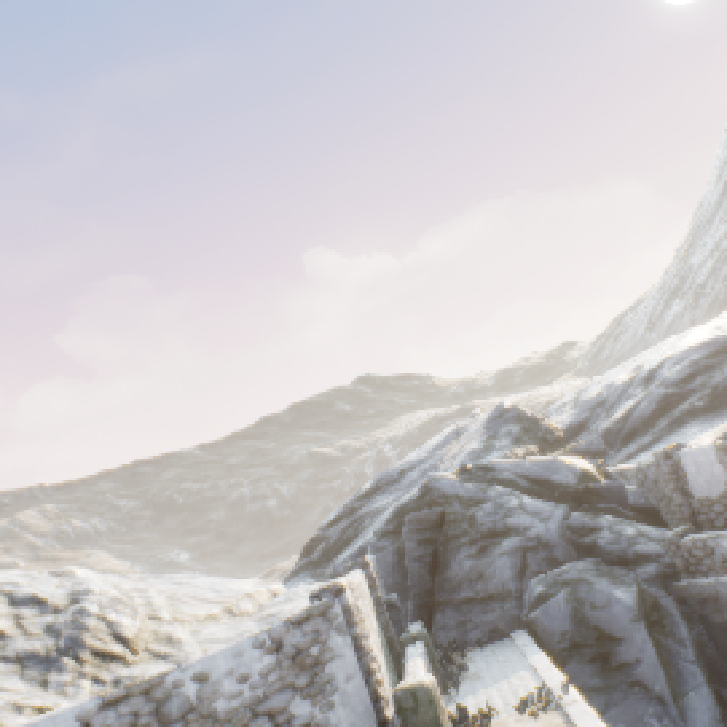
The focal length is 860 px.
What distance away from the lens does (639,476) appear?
24.9 meters

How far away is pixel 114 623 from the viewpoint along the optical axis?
850 inches

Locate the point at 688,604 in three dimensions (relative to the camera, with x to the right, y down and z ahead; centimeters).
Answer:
(824, 608, 2151)

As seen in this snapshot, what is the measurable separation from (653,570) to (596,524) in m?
2.21

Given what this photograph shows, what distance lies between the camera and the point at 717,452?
20.9 m

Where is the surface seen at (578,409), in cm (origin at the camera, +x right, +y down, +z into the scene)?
(930, 196, 3646)

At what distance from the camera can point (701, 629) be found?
21.1 meters

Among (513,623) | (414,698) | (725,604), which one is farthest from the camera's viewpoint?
(513,623)

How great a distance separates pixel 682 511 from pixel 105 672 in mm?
14614

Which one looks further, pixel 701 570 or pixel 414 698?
pixel 701 570

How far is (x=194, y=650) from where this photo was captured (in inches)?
806

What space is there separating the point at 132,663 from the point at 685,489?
46.8 ft

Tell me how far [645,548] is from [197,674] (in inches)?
519

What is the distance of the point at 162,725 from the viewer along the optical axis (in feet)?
44.1

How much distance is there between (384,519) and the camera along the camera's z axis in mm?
28021

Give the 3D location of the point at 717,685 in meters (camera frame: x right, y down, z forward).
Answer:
(8.41, 7.59, 20.19)

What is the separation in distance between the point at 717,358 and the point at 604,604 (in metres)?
15.8

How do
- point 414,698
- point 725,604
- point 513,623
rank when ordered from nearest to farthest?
point 414,698
point 725,604
point 513,623

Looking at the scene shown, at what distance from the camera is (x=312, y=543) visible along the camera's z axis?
1442 inches

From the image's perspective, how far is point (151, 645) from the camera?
21257 mm

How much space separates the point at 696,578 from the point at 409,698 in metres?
9.85

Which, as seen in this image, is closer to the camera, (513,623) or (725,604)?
(725,604)
